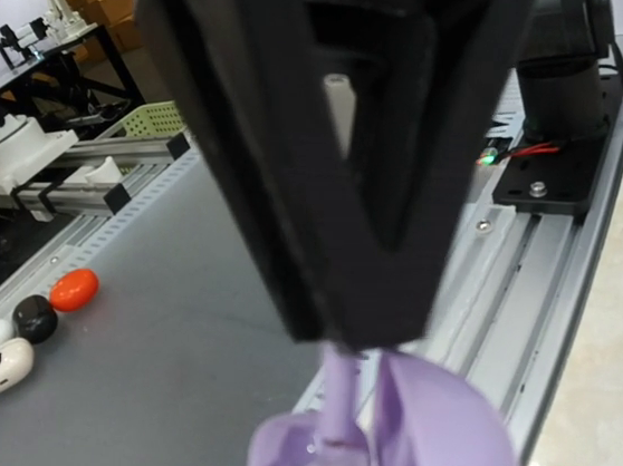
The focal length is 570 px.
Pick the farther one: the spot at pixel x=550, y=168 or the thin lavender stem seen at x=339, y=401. The spot at pixel x=550, y=168.
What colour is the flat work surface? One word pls Grey
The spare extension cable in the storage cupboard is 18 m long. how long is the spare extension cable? The spare extension cable is 18 m long.
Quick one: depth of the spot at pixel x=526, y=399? 26.8 cm.
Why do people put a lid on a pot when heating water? A lid traps heat so the water boils faster.
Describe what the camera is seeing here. A black gripper is holding a light purple object above a grey surface, with a few small rounded items off to the left and metal rails around the edges.
